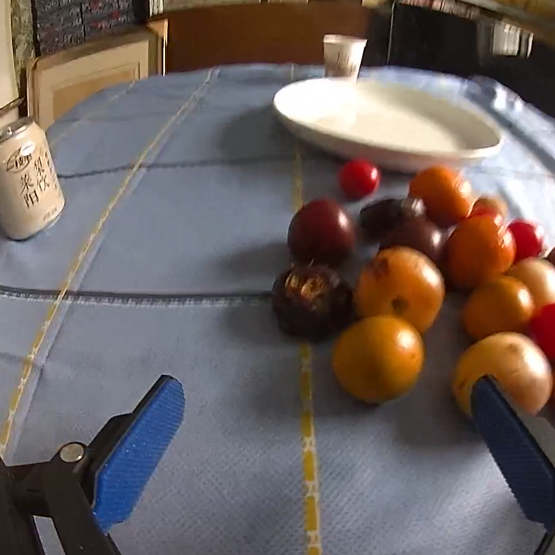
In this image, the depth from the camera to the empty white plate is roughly 39.6 cm.
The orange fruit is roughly 4.0 cm across.
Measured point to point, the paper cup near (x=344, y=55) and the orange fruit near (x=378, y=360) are 53.6 cm apart.
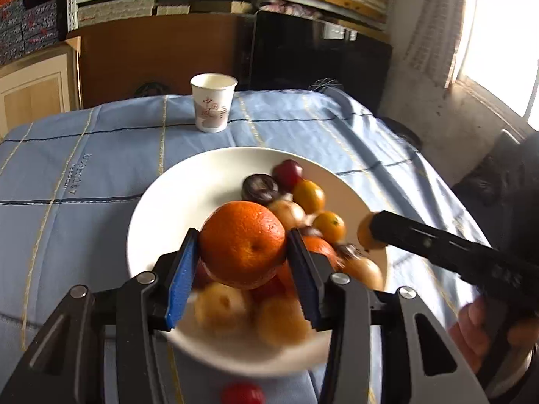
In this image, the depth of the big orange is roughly 10.3 cm.
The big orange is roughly 4.2 cm across.
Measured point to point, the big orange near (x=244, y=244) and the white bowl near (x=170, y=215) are 14.8 cm apart.
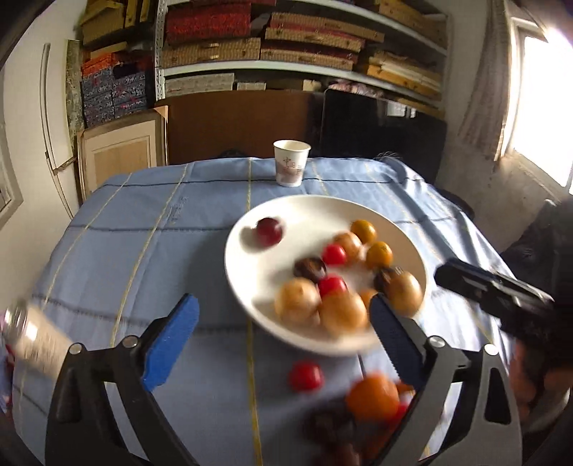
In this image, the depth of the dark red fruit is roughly 27.8 cm.
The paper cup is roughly 6.1 cm across.
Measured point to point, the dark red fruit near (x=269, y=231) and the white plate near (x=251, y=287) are 7.6 cm apart.
